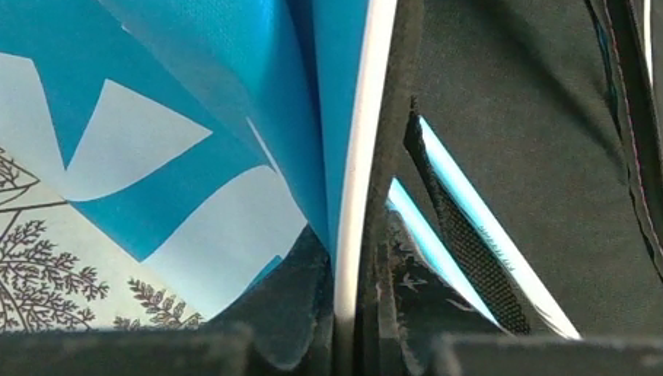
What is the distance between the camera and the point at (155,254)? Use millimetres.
The point at (155,254) sits about 189 mm away.

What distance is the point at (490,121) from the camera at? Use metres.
Its depth is about 0.222 m.

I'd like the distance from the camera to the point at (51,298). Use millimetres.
About 184 mm from the camera.

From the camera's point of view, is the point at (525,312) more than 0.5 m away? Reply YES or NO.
NO.

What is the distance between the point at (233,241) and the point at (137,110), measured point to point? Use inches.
About 1.7 in.

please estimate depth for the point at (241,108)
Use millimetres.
Roughly 104 mm.

